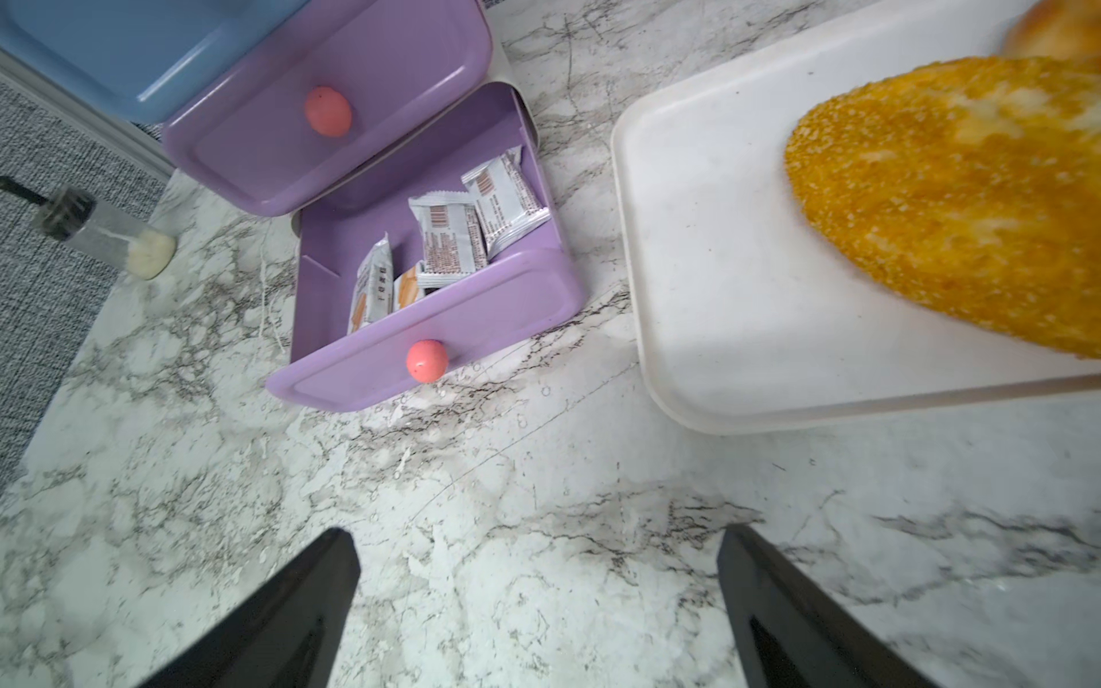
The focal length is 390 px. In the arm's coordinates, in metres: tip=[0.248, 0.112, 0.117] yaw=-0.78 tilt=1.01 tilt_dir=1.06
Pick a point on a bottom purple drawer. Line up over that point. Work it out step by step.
Bottom purple drawer: at (429, 333)
Where the gripper would land: (627, 553)
Error right in the image ~ -0.089 m
Error up in the image ~ 0.102 m
Image right, in the arm's axes = (cos(yaw), sin(yaw)) = (cos(-0.78), sin(-0.78)) = (0.711, -0.703)
Image up, in the arm's axes = (-sin(yaw), cos(yaw)) = (0.703, 0.711)
Move = error right * image right + error up * image up = -0.089 * (0.711, -0.703) + 0.102 * (0.703, 0.711) = (0.008, 0.135) m
Goal = tip + move = (0.248, 0.112) + (0.008, 0.135) = (0.256, 0.247) m
Length of the move = sqrt(0.008**2 + 0.135**2) = 0.135 m
Lined up already (within 0.02 m)? 0.135 >= 0.02, so no
